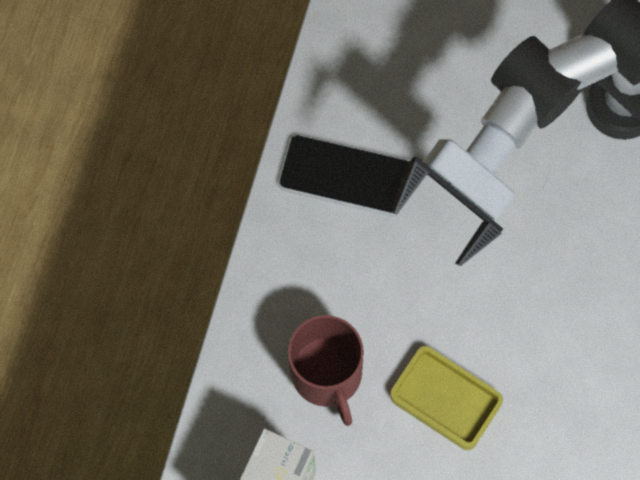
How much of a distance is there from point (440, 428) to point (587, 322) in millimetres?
225

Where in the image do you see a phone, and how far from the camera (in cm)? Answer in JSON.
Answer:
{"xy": [341, 174], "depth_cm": 186.1}

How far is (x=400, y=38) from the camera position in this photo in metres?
1.925

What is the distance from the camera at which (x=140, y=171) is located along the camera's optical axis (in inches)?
99.40

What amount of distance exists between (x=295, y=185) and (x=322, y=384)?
0.251 meters

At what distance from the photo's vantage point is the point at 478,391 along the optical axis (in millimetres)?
1781

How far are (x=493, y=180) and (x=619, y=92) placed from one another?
0.912 feet

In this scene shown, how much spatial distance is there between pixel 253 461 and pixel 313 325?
0.638ft

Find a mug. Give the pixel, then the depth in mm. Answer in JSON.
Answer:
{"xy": [327, 362], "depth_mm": 1793}

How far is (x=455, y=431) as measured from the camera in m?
1.767

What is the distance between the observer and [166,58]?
101.86 inches

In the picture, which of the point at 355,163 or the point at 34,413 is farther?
the point at 34,413

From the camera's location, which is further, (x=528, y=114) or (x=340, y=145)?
(x=340, y=145)

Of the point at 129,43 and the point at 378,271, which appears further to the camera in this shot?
the point at 129,43

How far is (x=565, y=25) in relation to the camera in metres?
1.928

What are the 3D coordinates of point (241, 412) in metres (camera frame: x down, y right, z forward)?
(0.204, -0.093, 1.780)

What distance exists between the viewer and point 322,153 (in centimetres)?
187.0

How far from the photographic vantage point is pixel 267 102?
8.400ft

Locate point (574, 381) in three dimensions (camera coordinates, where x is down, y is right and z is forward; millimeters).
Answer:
(168, 302, 1787)
